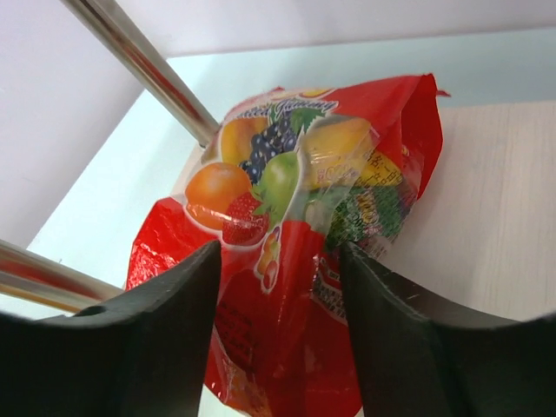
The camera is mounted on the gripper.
* **sideways alignment to the red candy bag at column 306, row 173:** right: 0.4 inches
* **the red candy bag at column 306, row 173 depth value:** 5.4 inches
